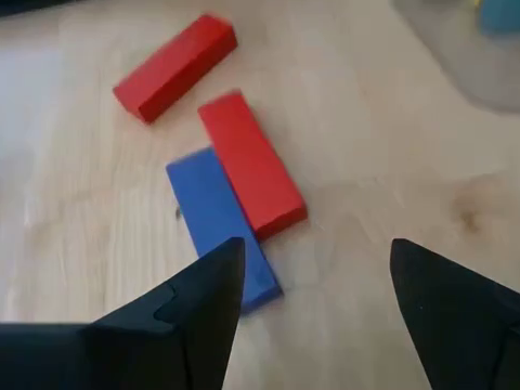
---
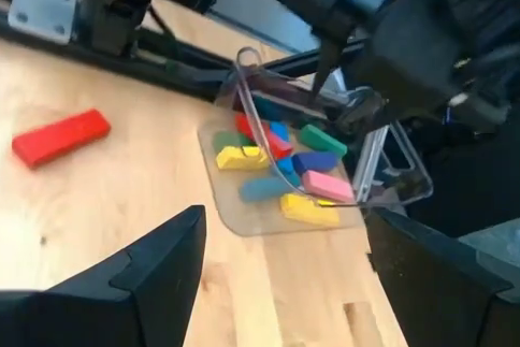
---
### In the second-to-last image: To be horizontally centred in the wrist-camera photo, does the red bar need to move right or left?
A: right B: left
A

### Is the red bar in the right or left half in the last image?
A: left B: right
A

